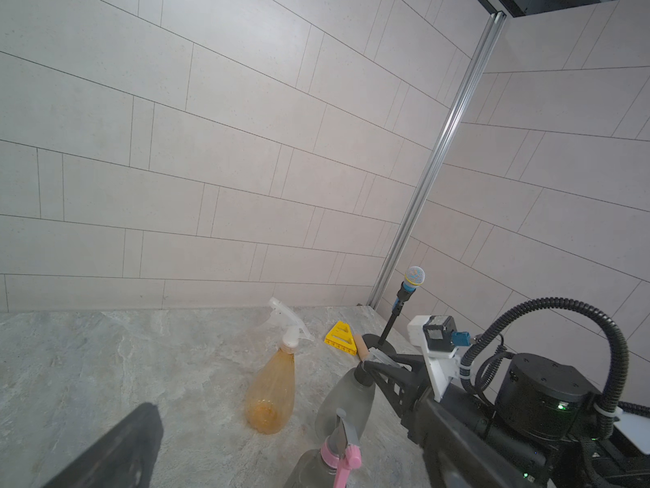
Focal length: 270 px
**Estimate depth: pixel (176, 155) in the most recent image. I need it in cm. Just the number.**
58

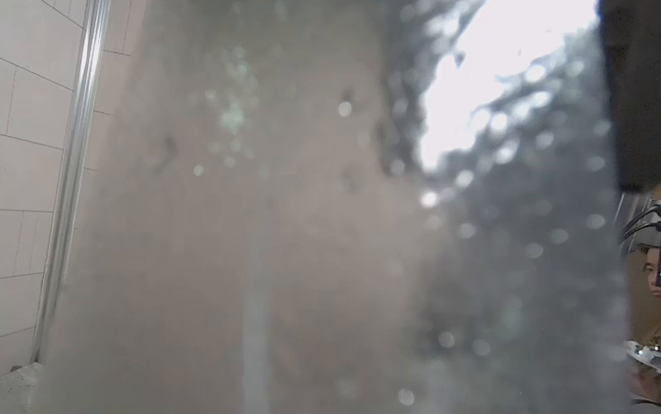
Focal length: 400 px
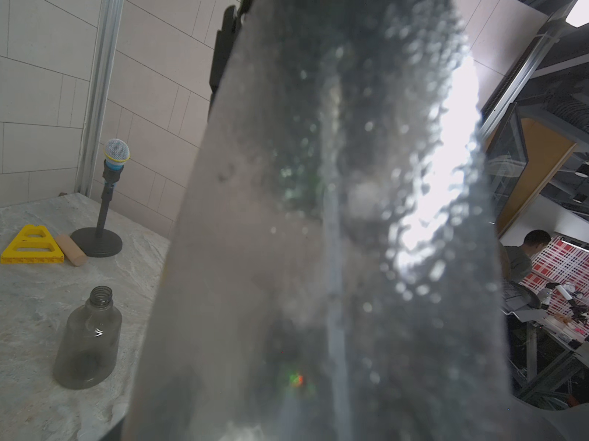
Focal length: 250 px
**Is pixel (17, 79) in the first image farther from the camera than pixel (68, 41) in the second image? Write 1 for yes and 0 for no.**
0

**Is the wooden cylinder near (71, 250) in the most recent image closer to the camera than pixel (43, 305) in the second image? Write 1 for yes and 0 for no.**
1

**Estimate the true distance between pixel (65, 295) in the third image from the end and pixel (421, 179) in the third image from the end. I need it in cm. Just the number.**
106

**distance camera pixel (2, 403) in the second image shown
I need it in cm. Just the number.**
62

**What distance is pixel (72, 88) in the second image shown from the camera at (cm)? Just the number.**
78

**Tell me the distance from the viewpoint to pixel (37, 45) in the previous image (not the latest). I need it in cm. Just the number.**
69

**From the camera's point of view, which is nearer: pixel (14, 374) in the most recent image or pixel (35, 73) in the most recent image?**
pixel (14, 374) in the most recent image

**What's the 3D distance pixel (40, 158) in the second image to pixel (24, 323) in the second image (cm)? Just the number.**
33

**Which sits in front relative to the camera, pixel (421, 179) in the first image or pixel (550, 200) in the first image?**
pixel (550, 200) in the first image

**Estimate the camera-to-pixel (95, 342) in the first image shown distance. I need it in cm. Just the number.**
48

